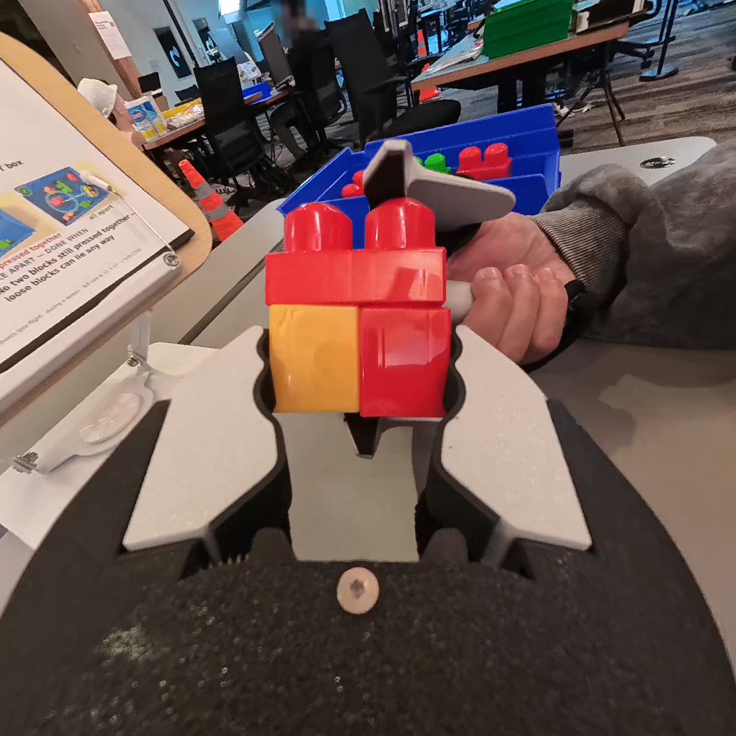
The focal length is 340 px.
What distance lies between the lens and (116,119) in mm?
2046

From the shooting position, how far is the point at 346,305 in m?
0.12

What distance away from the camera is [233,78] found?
2347mm

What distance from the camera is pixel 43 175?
0.25m

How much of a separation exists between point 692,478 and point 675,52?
189.33 inches

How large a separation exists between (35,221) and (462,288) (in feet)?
1.00

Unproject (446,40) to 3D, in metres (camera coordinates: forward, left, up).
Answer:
(4.280, -1.029, 4.298)

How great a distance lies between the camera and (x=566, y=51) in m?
1.20

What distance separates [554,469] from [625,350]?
9.86 inches

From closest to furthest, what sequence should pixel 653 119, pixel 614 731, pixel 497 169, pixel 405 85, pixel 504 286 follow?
pixel 614 731, pixel 504 286, pixel 497 169, pixel 653 119, pixel 405 85

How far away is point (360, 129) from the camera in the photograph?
194.5cm

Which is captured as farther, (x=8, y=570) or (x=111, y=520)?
(x=8, y=570)

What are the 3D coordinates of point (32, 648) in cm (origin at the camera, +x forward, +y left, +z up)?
(4.8, 4.6, -3.8)

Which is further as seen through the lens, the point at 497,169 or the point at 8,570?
the point at 497,169

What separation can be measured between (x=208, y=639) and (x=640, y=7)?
6.063 feet

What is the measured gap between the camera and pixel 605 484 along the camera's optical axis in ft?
0.23

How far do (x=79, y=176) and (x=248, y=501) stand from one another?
1.116ft

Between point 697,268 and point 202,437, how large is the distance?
27.8 cm

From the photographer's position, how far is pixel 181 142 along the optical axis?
8.194ft

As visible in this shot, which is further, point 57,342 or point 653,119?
point 653,119

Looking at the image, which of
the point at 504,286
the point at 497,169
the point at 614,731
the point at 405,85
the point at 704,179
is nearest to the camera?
the point at 614,731

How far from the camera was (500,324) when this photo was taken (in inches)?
7.24

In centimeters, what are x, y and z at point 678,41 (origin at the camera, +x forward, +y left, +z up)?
(317.5, -298.7, 314.4)
